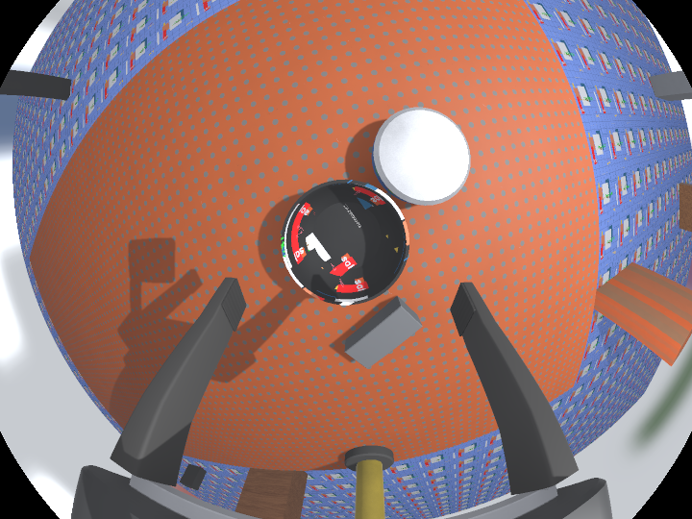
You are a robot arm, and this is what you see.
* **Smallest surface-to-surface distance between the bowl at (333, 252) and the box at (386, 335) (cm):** 3 centimetres
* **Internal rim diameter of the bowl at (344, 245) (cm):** 10 centimetres
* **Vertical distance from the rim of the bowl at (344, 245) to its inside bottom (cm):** 4 centimetres
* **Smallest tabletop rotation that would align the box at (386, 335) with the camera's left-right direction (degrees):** 46°
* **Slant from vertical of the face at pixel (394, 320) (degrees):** 89°
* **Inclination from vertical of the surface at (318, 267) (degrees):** 37°
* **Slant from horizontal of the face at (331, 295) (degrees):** 83°
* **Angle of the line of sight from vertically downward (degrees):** 16°
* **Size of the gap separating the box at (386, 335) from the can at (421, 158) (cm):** 9 centimetres
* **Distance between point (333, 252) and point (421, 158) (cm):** 12 centimetres
